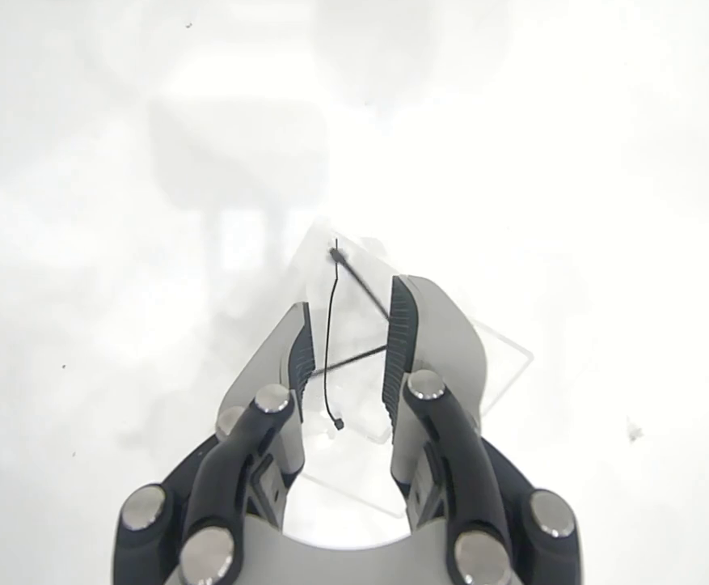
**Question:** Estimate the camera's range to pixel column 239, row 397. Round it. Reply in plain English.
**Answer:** Looks like 9 centimeters.

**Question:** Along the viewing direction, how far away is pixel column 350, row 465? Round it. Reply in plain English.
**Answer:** That's 20 centimeters.

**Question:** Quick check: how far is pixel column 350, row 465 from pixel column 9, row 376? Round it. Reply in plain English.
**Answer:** It's about 17 centimeters.

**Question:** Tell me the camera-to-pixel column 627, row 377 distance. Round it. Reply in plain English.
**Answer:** Around 20 centimeters.

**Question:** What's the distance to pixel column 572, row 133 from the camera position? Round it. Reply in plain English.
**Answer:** Pixel column 572, row 133 sits about 16 centimeters away.

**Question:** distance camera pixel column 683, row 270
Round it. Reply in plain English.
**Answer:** I'd say 18 centimeters.

